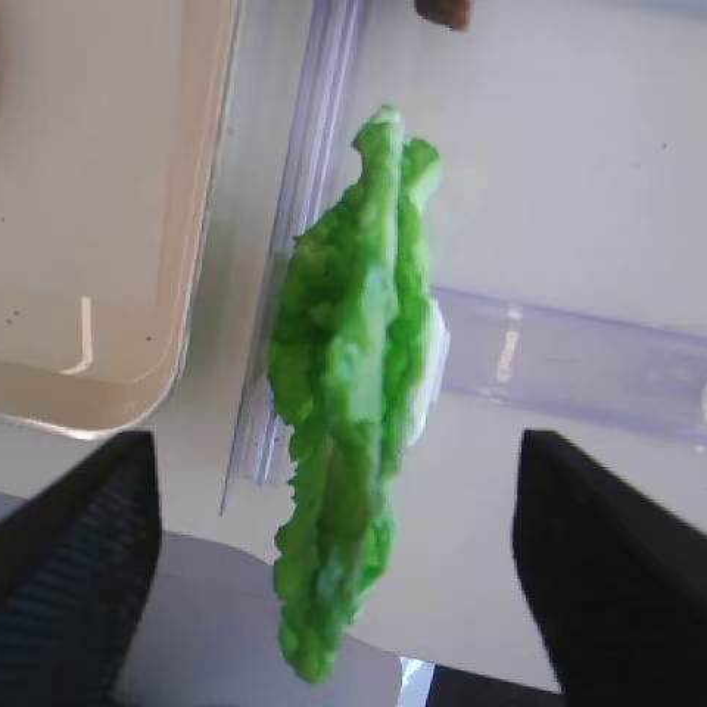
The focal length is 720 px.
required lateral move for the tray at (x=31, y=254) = Left.
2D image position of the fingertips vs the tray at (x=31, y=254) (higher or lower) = Lower.
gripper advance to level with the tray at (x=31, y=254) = 12.5 centimetres.
